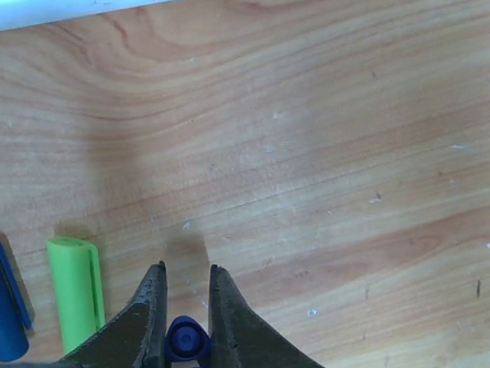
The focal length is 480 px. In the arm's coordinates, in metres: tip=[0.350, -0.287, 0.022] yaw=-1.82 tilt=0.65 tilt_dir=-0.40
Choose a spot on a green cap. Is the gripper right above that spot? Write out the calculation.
Green cap: pixel (72, 252)
Going straight down, the gripper lands at: (188, 267)
Error right in the picture ~ -0.035 m
Error up in the picture ~ 0.010 m
Picture right, in the arm's axes = (cos(yaw), sin(yaw)) = (cos(-1.82), sin(-1.82)) = (-0.247, -0.969)
Picture up, in the arm's axes = (-sin(yaw), cos(yaw)) = (0.969, -0.247)
Move = error right * picture right + error up * picture up = -0.035 * (-0.247, -0.969) + 0.010 * (0.969, -0.247) = (0.018, 0.031) m
New position = tip + move = (0.350, -0.287) + (0.018, 0.031) = (0.368, -0.256) m
Length of the move = sqrt(0.018**2 + 0.031**2) = 0.036 m
Lined up (within 0.02 m)? 0.036 >= 0.02, so no
